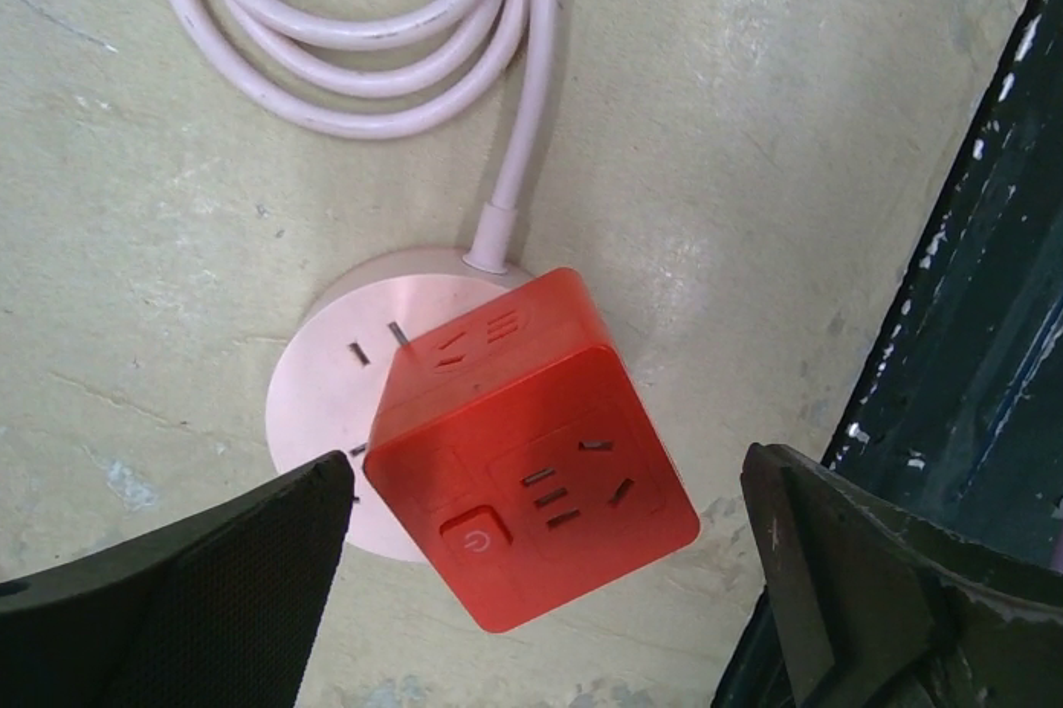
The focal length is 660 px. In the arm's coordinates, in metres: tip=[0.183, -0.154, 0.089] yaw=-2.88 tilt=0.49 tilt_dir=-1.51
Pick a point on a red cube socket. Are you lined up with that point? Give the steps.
Red cube socket: pixel (520, 470)
Where the gripper would land: (559, 455)
Error right in the picture: about -0.008 m
Error up in the picture: about 0.000 m
Picture right, in the arm's axes = (cos(yaw), sin(yaw)) = (cos(-2.88), sin(-2.88)) = (-0.966, -0.259)
Picture up, in the arm's axes = (-sin(yaw), cos(yaw)) = (0.259, -0.966)
Move = error right * picture right + error up * picture up = -0.008 * (-0.966, -0.259) + 0.000 * (0.259, -0.966) = (0.008, 0.002) m
Target = tip + move = (0.183, -0.154) + (0.008, 0.002) = (0.191, -0.152) m
Length of the move = sqrt(0.008^2 + 0.002^2) = 0.008 m
Lined up (within 0.02 m)? 0.008 < 0.02, so yes
